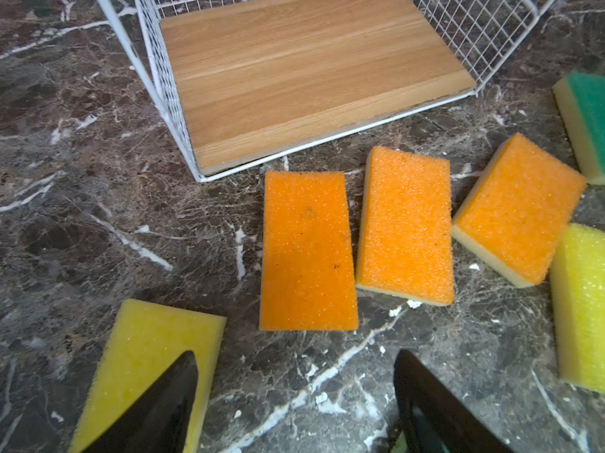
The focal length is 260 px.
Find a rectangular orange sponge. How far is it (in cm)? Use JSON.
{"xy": [309, 291], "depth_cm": 18.5}
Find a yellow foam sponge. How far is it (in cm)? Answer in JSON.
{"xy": [155, 331], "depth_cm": 16.9}
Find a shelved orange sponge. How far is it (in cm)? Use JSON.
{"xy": [513, 216], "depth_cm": 21.3}
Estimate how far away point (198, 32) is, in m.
0.273
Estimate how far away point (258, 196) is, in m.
0.230
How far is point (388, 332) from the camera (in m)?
0.196
